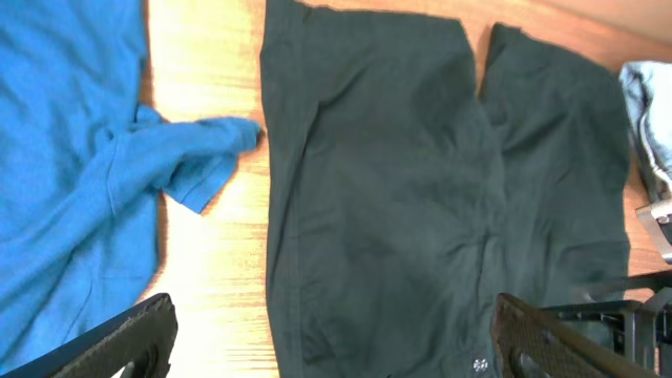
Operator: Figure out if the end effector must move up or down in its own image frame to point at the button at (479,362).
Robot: down
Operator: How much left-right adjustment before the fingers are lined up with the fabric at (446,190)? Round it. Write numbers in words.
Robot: right: fourteen centimetres
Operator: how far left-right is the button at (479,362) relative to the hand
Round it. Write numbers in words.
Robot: right: seventeen centimetres
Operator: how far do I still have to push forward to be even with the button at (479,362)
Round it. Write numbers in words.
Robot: twenty centimetres
